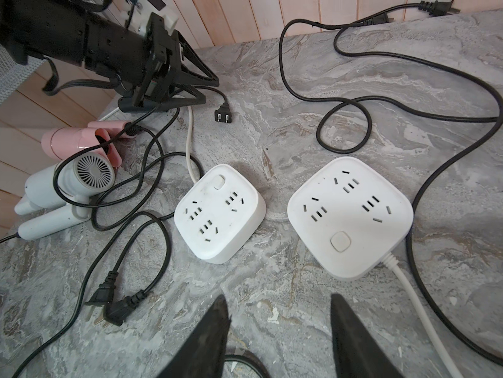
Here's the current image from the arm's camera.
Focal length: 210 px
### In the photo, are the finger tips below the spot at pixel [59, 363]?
no

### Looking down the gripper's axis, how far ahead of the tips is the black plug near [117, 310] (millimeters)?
around 95 millimeters

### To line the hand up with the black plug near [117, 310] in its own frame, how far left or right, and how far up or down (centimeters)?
left 19.0 centimeters and down 14.1 centimeters

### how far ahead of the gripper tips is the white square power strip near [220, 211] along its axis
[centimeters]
around 14.8 centimeters

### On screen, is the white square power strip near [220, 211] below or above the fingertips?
above

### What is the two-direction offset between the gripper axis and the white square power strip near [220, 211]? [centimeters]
left 7.3 centimeters and down 4.9 centimeters

